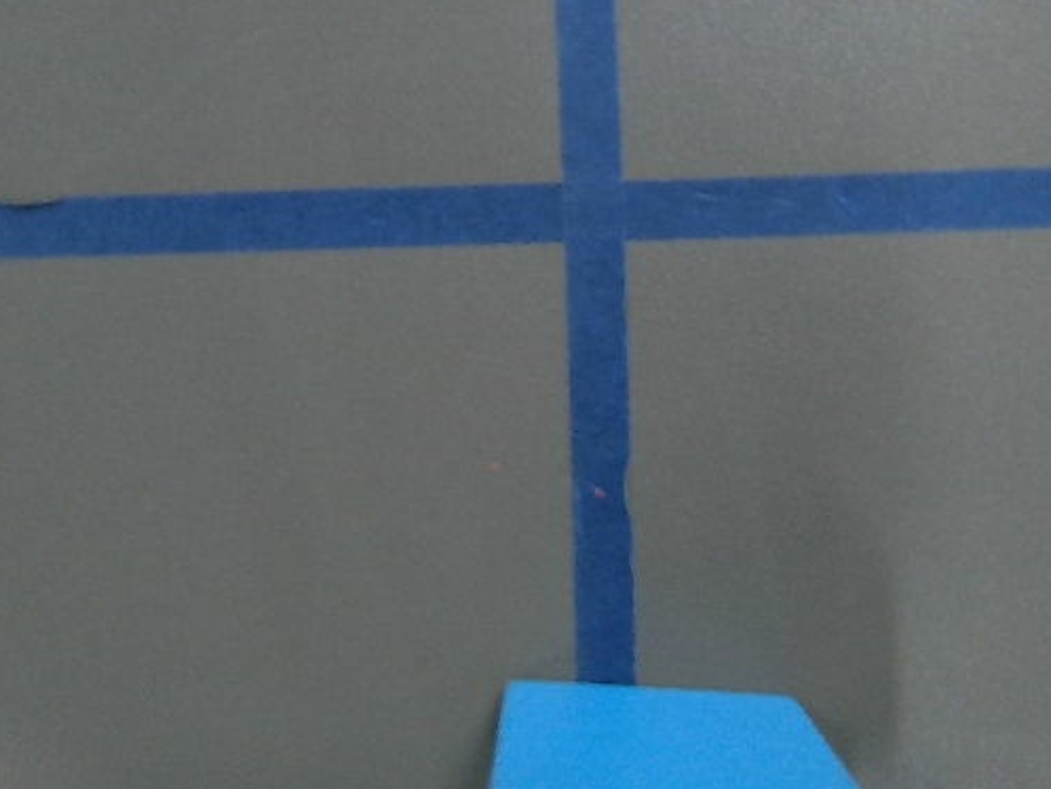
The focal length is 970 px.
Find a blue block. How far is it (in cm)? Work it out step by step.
Pixel: (613, 775)
Opposite edges: (492, 776), (849, 776)
Span in pixels = 849 - 492 = 357 px
Real span ≈ 4.6 cm
Depth = focal length × real span / span in pixels = 970 × 4.6 / 357 = 12.5 cm
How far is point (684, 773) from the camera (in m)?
0.13
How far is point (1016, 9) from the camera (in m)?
0.16
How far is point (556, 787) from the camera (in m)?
0.12
